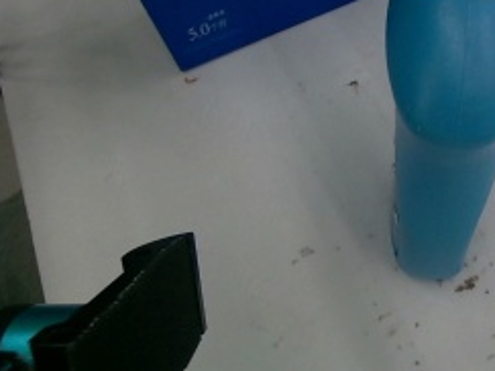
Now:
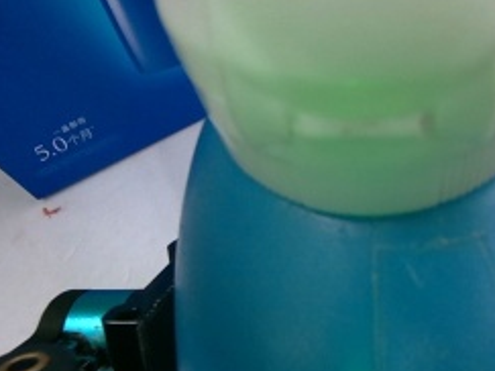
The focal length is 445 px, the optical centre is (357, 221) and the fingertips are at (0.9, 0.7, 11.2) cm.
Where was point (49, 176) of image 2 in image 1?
[192, 53]
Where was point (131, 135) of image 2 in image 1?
[252, 28]
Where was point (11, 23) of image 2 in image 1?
out of view
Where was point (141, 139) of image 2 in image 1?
[258, 32]
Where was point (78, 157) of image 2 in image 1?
[213, 42]
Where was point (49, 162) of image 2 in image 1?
[195, 42]
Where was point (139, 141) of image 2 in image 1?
[256, 34]
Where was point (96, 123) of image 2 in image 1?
[232, 15]
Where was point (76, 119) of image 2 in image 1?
[219, 10]
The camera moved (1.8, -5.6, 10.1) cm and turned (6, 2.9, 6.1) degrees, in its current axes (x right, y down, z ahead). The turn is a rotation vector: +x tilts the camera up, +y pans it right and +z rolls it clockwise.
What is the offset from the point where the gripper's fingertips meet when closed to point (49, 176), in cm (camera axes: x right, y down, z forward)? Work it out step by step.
In image 1: (192, 53)
Lens distortion: small
Without the rotation = (192, 53) rotated by (-6, -2.9, -6.1) degrees = (157, 121)
Shift in x = 157 - 49 = 108 px
Pixels from centre = 157 - 357 = -200 px
Depth = (focal length * move right - pixels from centre * move ahead) / shift = (445 * 1.8 - (-200) * 10.1) / 108 = (801 - (-2020)) / 108 = 2821 / 108 = 26.1 cm
Right of the camera ~ -18.3 cm
Down from the camera ~ -2.7 cm
Offset = (right, down, depth) - fingertips = (-18.3, -2.7, 26.1) - (0.9, 0.7, 11.2) = (-19.2, -3.4, 14.9) cm
Between the fingers? no
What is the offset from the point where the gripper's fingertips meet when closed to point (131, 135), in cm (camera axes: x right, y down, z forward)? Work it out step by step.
In image 1: (252, 28)
Lens distortion: small
Without the rotation = (252, 28) rotated by (-6, -2.9, -6.1) degrees = (215, 92)
Shift in x = 215 - 131 = 84 px
Pixels from centre = 215 - 357 = -142 px
Depth = (focal length * move right - pixels from centre * move ahead) / shift = (445 * 1.8 - (-142) * 10.1) / 84 = (801 - (-1434.2)) / 84 = 2235.2 / 84 = 26.6 cm
Right of the camera ~ -13.7 cm
Down from the camera ~ -5.2 cm
Offset = (right, down, depth) - fingertips = (-13.7, -5.2, 26.6) - (0.9, 0.7, 11.2) = (-14.6, -5.9, 15.4) cm
Between the fingers? no
